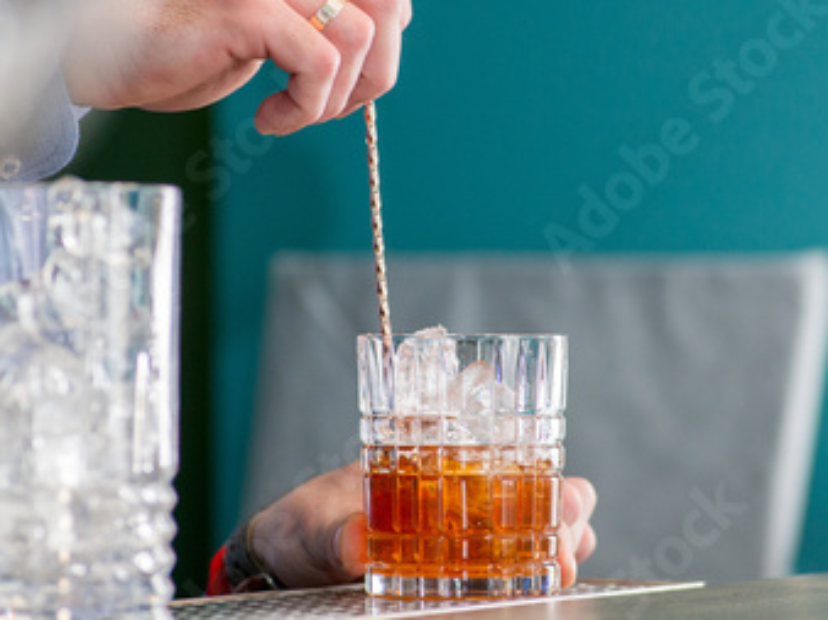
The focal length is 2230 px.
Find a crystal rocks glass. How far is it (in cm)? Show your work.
Location: (461, 464)
Endpoints: (461, 596), (464, 336)
Span in pixels = √((464 - 461)² + (596 - 336)²) = 260 px
Actual span ≈ 9.8 cm
Depth = focal length × actual span / span in pixels = 2230 × 9.8 / 260 = 84.1 cm
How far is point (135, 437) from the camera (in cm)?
64.5
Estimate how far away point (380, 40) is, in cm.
98.0
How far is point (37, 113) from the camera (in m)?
0.99
